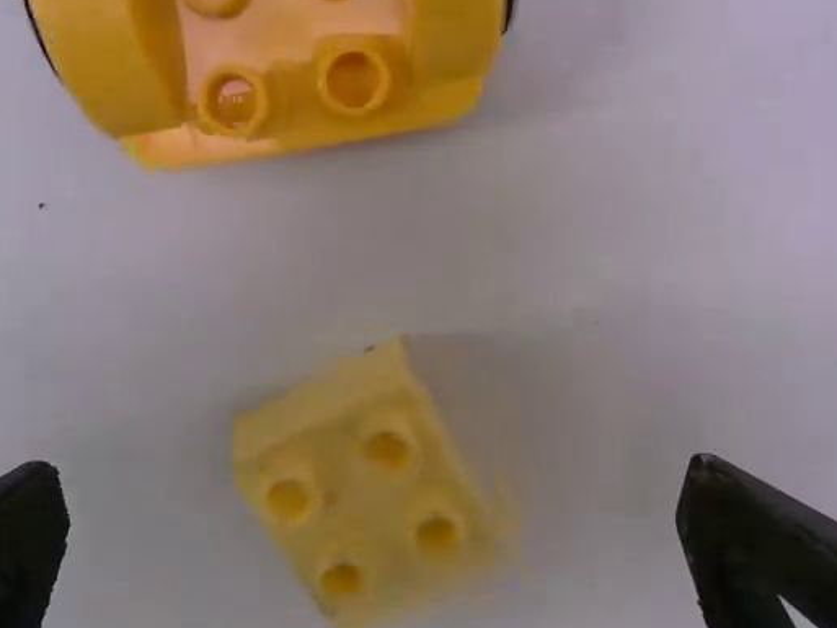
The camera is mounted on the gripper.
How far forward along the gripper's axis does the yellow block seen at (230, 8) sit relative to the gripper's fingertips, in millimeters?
17mm.
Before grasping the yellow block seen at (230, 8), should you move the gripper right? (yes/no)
No.
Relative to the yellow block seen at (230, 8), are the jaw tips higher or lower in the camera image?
Lower.
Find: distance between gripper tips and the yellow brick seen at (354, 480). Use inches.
0.2in.
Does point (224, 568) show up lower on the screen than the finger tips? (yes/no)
Yes.
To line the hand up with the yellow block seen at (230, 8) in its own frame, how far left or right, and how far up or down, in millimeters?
Left by 18mm, up by 66mm.
